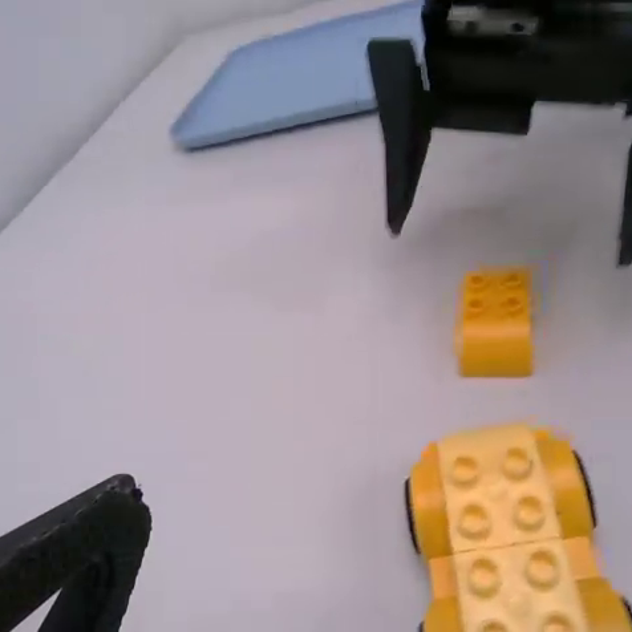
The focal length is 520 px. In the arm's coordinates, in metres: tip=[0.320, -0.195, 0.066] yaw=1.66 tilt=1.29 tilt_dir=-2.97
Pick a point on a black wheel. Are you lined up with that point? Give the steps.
Black wheel: pixel (592, 509)
Going straight down, the gripper lands at: (460, 616)
Offset right in the image ≈ 0.043 m
Offset up in the image ≈ 0.037 m
Image right, in the arm's axes = (cos(yaw), sin(yaw)) = (cos(1.66), sin(1.66)) = (-0.089, 0.996)
Image up, in the arm's axes = (-sin(yaw), cos(yaw)) = (-0.996, -0.089)
Move = offset right × image right + offset up × image up = 0.043 × (-0.089, 0.996) + 0.037 × (-0.996, -0.089) = (-0.041, 0.040) m
Target = tip + move = (0.320, -0.195) + (-0.041, 0.040) = (0.279, -0.155) m
Distance to move = √((-0.041)² + 0.040²) = 0.057 m
Lined up (within 0.02 m)? 0.057 ≥ 0.02, so no
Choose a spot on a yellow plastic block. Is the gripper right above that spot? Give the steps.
Yellow plastic block: pixel (494, 319)
Going straight down, the gripper lands at: (460, 616)
Offset right in the image ≈ 0.025 m
Offset up in the image ≈ 0.122 m
Image right, in the arm's axes = (cos(yaw), sin(yaw)) = (cos(1.66), sin(1.66)) = (-0.089, 0.996)
Image up, in the arm's axes = (-sin(yaw), cos(yaw)) = (-0.996, -0.089)
Move = offset right × image right + offset up × image up = 0.025 × (-0.089, 0.996) + 0.122 × (-0.996, -0.089) = (-0.124, 0.014) m
Target = tip + move = (0.320, -0.195) + (-0.124, 0.014) = (0.196, -0.181) m
Distance to move = √((-0.124)² + 0.014²) = 0.125 m
Lined up (within 0.02 m)? 0.125 ≥ 0.02, so no
